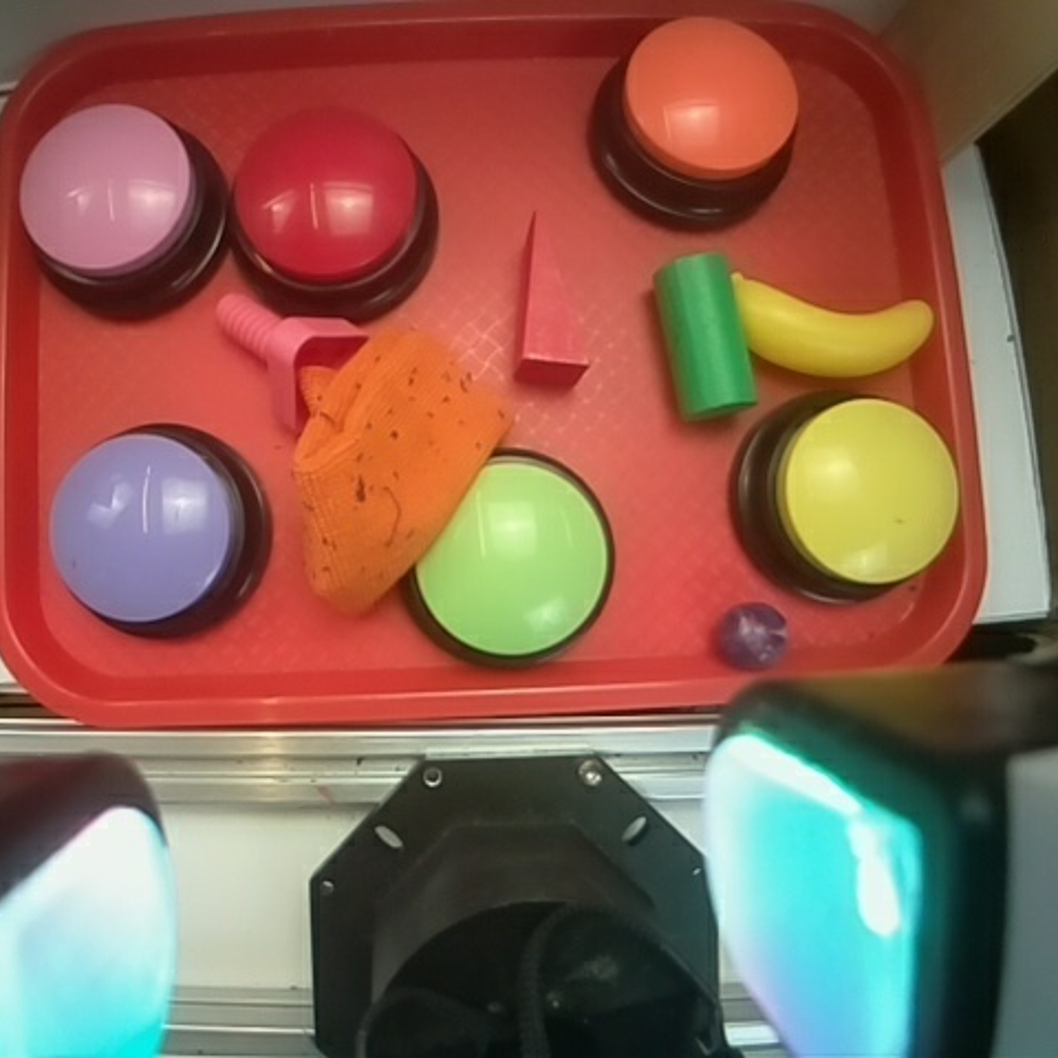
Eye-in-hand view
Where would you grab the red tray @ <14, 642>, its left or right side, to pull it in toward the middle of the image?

Right

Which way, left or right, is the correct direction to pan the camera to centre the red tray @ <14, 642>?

Left

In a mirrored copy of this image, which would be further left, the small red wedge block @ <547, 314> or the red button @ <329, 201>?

The small red wedge block

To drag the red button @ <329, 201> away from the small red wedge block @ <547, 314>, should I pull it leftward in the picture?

Yes

